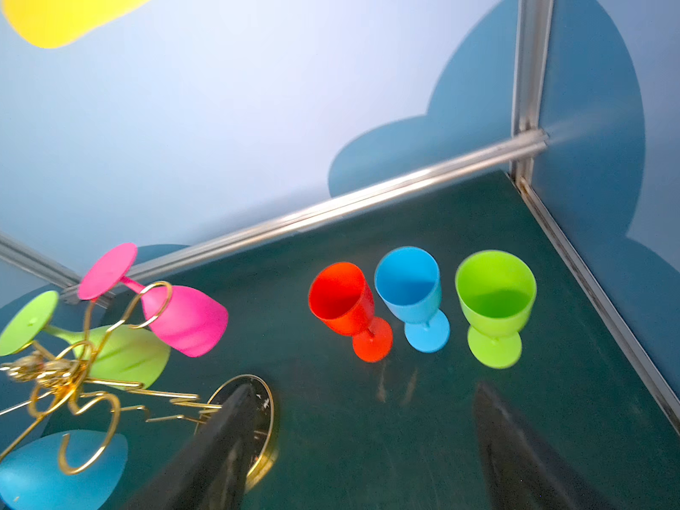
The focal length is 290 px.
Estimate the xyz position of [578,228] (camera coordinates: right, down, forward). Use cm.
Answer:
(42.0, -4.4, 47.5)

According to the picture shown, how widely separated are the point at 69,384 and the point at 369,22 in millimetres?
568

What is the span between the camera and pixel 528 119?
0.505 m

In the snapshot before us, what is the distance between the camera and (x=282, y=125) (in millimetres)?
542

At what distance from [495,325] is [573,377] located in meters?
0.180

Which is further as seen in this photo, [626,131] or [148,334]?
[148,334]

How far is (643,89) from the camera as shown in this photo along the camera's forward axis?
10.64 inches

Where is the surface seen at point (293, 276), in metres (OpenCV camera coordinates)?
(-0.105, 0.042, 0.683)

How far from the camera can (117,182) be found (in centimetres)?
63.3

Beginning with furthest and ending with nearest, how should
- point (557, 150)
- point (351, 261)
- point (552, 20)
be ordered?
point (351, 261), point (557, 150), point (552, 20)

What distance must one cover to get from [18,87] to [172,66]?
258 millimetres

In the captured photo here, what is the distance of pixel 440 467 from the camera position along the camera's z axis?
1.281ft

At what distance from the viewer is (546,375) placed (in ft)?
1.277

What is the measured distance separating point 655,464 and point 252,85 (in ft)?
2.361

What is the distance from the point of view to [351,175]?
63.2cm

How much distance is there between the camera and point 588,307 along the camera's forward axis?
1.332 ft

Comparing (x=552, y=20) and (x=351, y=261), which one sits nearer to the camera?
(x=552, y=20)
